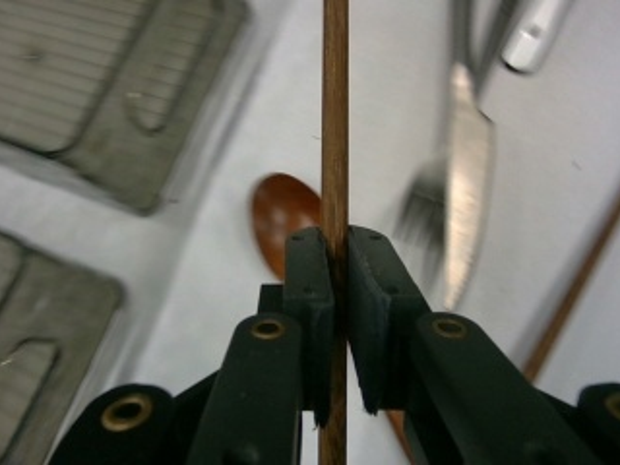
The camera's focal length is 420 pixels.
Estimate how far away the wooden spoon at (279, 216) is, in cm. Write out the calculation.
Physical span ≈ 3.8 cm
Endpoints: (260, 247), (302, 182)
Apparent span = √((302 − 260)² + (247 − 182)²) = 77 px
Depth = focal length × physical span ÷ apparent span = 420 × 3.8 ÷ 77 = 20.7 cm
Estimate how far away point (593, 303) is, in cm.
19.3
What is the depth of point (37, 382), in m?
0.177
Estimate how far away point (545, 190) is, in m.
0.210
